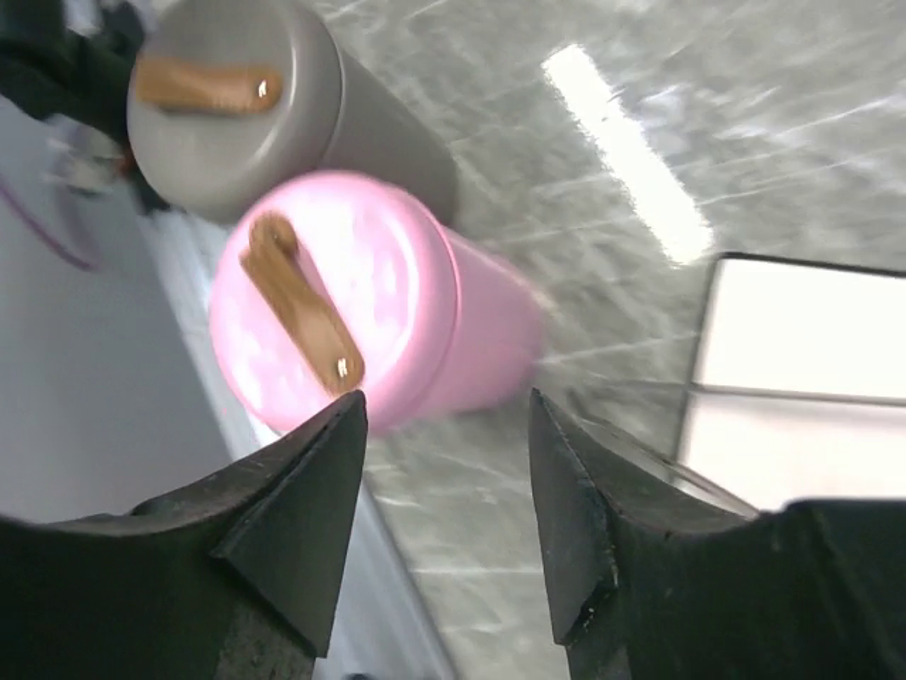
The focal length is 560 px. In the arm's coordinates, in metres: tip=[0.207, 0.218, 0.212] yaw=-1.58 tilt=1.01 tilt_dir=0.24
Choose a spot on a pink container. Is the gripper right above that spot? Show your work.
Pink container: pixel (442, 319)
Spot straight below the gripper: (579, 394)
Error right in the picture ≈ -0.021 m
Error up in the picture ≈ 0.030 m
Picture right, in the arm's axes = (cos(yaw), sin(yaw)) = (cos(-1.58), sin(-1.58)) = (-0.009, -1.000)
Picture up, in the arm's axes = (-sin(yaw), cos(yaw)) = (1.000, -0.009)
Move = error right × picture right + error up × picture up = -0.021 × (-0.009, -1.000) + 0.030 × (1.000, -0.009) = (0.030, 0.021) m
Target = tip + move = (0.207, 0.218) + (0.030, 0.021) = (0.237, 0.239) m
Length of the move = √(0.030² + 0.021²) = 0.037 m
Lined up (within 0.02 m)? 0.037 ≥ 0.02, so no
